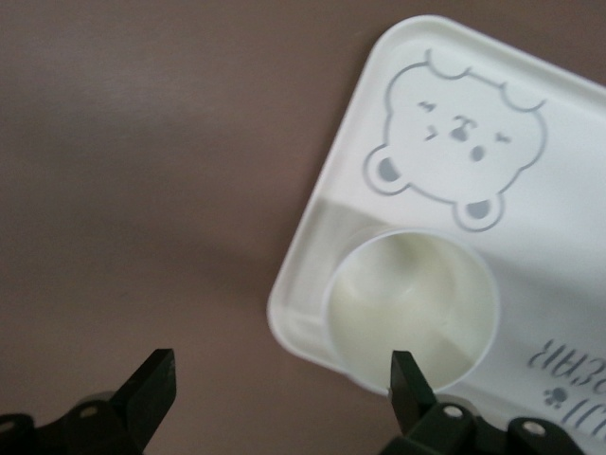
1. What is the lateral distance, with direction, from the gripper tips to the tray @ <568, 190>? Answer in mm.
right: 176 millimetres
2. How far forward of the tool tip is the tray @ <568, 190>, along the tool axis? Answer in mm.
73 millimetres
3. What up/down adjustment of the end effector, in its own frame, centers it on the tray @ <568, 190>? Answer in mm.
up: 82 millimetres
